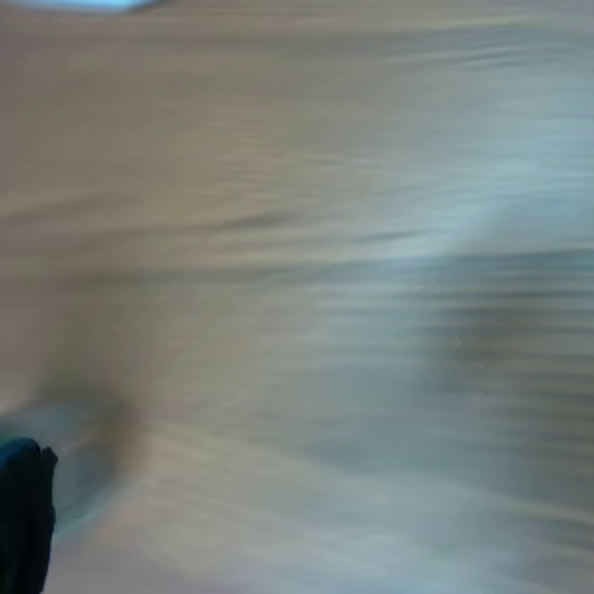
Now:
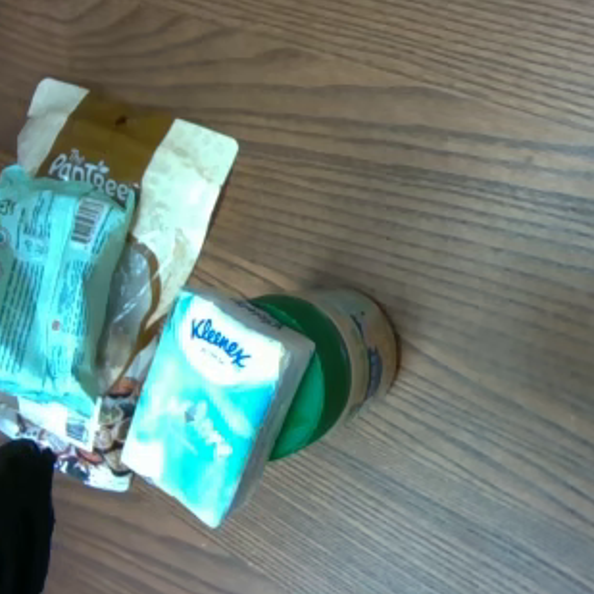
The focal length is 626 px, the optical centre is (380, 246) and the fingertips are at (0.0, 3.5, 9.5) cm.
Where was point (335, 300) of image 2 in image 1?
[42, 419]
